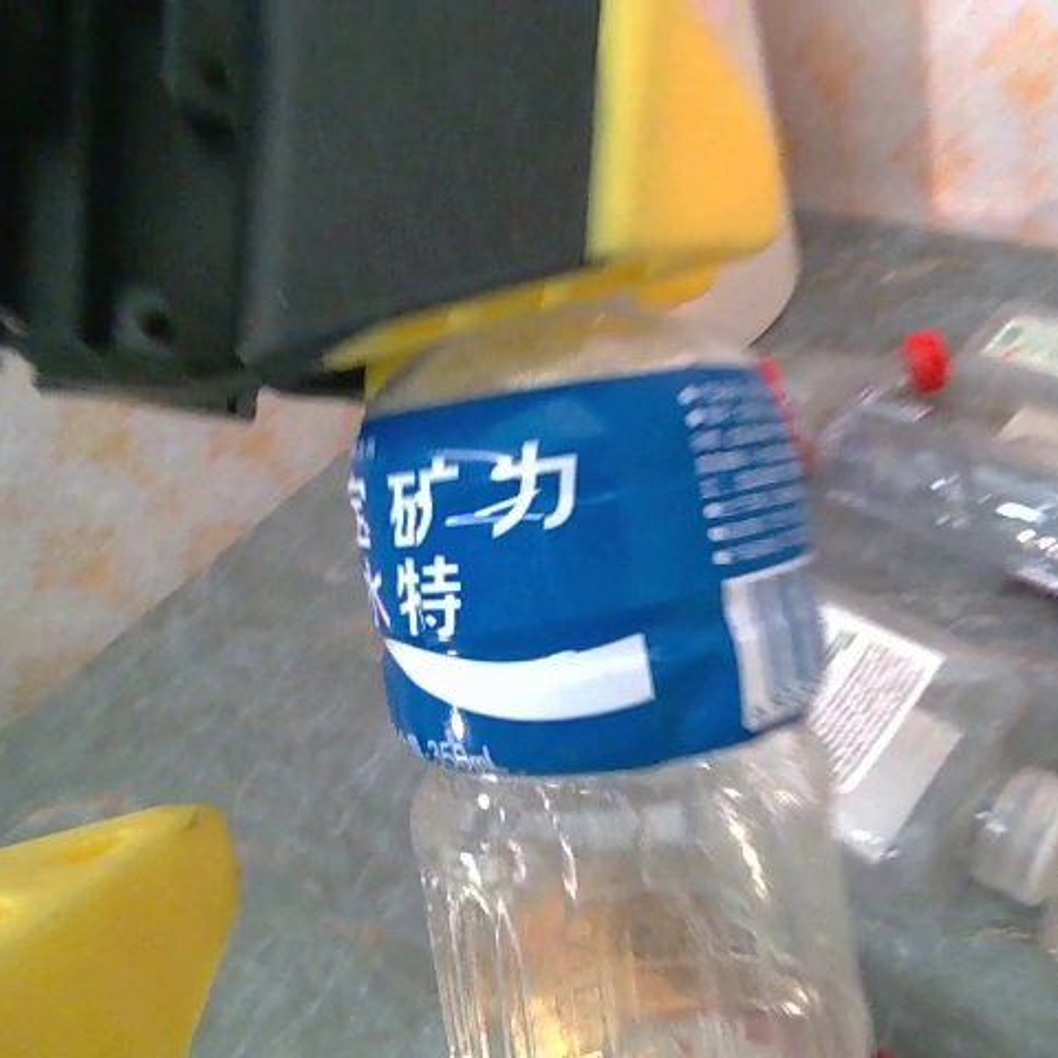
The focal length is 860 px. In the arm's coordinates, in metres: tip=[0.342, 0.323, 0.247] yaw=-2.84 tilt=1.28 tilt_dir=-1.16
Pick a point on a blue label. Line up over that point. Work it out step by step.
Blue label: pixel (585, 552)
Spot straight below the gripper: (714, 913)
Gap right in the picture ≈ -0.002 m
Gap up in the picture ≈ 0.025 m
Picture right, in the arm's axes = (cos(yaw), sin(yaw)) = (cos(-2.84), sin(-2.84)) = (-0.955, -0.297)
Picture up, in the arm's axes = (-sin(yaw), cos(yaw)) = (0.297, -0.955)
Move = gap right × picture right + gap up × picture up = -0.002 × (-0.955, -0.297) + 0.025 × (0.297, -0.955) = (0.009, -0.023) m
Target = tip + move = (0.342, 0.323) + (0.009, -0.023) = (0.351, 0.300) m
Distance to move = √(0.009² + (-0.023)²) = 0.025 m
Already lined up (within 0.02 m)? 0.025 ≥ 0.02, so no
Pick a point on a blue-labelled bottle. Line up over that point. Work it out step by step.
Blue-labelled bottle: pixel (578, 501)
Spot straight below the gripper: (714, 913)
Gap right in the picture ≈ -0.001 m
Gap up in the picture ≈ 0.028 m
Picture right, in the arm's axes = (cos(yaw), sin(yaw)) = (cos(-2.84), sin(-2.84)) = (-0.955, -0.297)
Picture up, in the arm's axes = (-sin(yaw), cos(yaw)) = (0.297, -0.955)
Move = gap right × picture right + gap up × picture up = -0.001 × (-0.955, -0.297) + 0.028 × (0.297, -0.955) = (0.009, -0.026) m
Target = tip + move = (0.342, 0.323) + (0.009, -0.026) = (0.351, 0.297) m
Distance to move = √(0.009² + (-0.026)²) = 0.028 m
Already lined up (within 0.02 m)? 0.028 ≥ 0.02, so no
